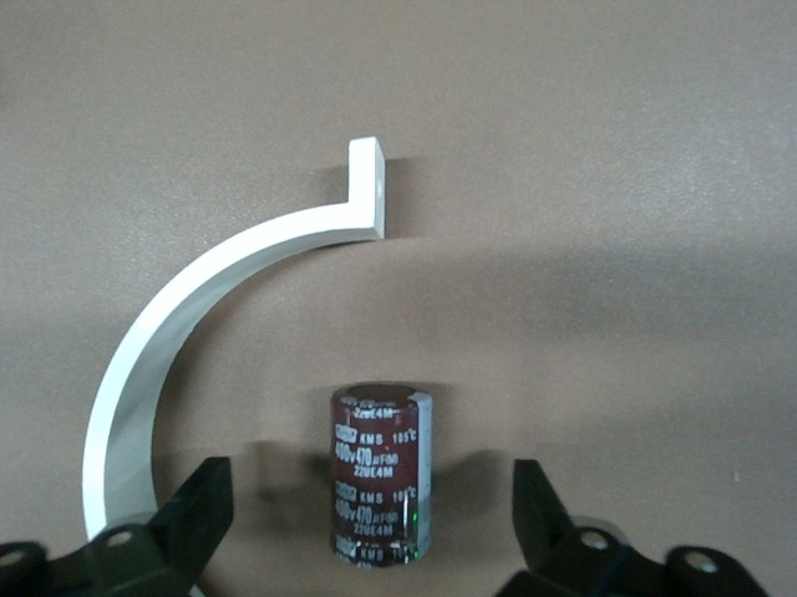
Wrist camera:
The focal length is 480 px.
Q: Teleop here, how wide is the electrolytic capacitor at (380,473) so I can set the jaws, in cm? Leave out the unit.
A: 2.7
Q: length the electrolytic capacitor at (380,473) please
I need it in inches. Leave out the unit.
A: 1.9
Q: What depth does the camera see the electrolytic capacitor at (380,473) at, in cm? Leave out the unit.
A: 13.1
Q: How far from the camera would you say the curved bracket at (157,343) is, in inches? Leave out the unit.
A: 5.5
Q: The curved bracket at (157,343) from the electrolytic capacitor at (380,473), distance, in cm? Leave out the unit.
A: 7.4
